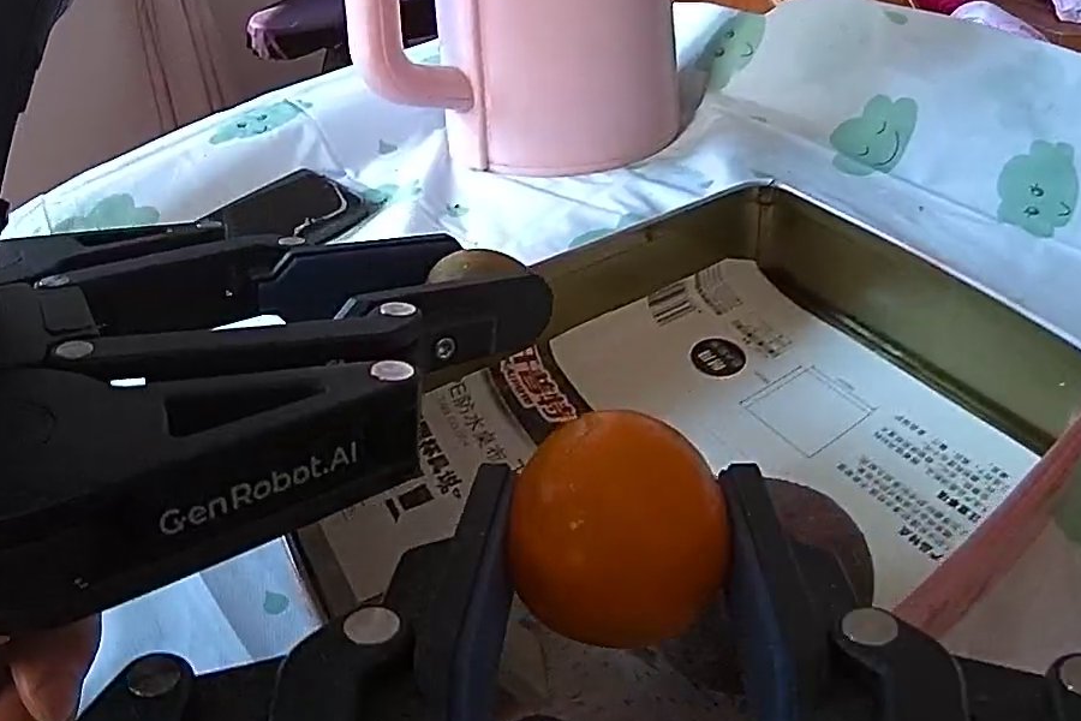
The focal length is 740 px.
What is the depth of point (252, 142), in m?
0.389
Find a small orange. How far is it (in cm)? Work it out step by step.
Pixel: (619, 528)
Opposite edges: (509, 529), (728, 529)
Size in the image = 728 - 509 = 219 px
Real size ≈ 3.1 cm
Depth = focal length · real size / size in the image = 740 · 3.1 / 219 = 10.5 cm
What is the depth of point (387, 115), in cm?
43.9
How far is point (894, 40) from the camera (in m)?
0.394
